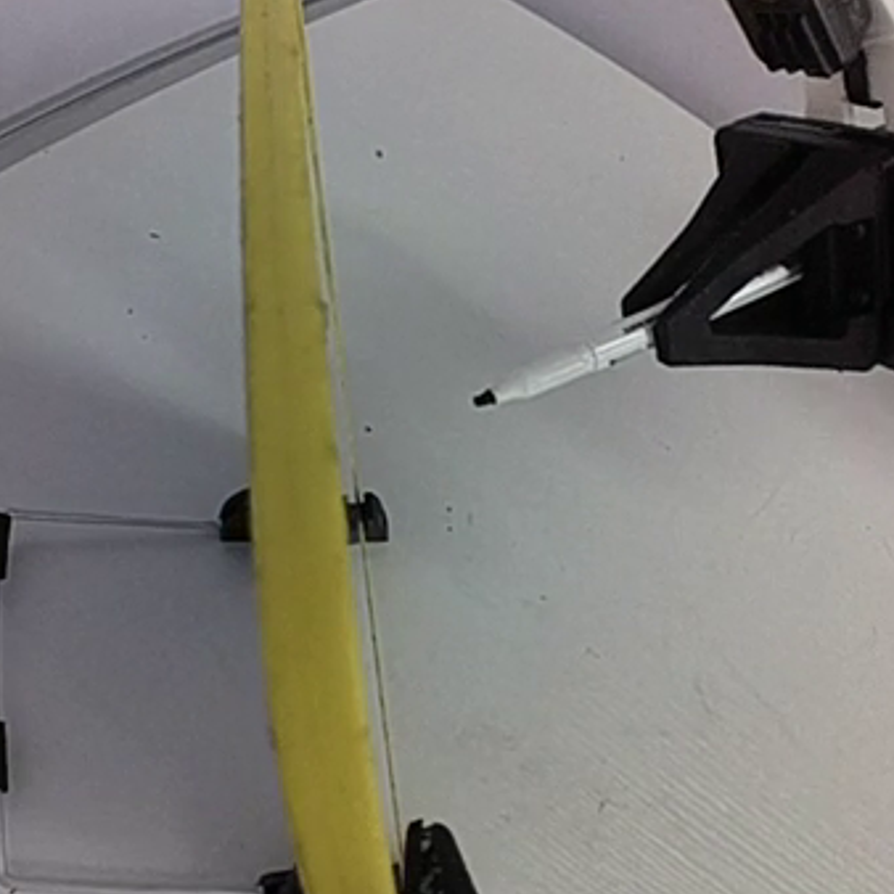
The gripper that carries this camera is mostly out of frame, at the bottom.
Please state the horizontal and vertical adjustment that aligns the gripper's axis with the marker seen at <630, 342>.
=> right: 63 millimetres; up: 1 millimetre
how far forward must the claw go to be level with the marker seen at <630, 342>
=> 153 millimetres
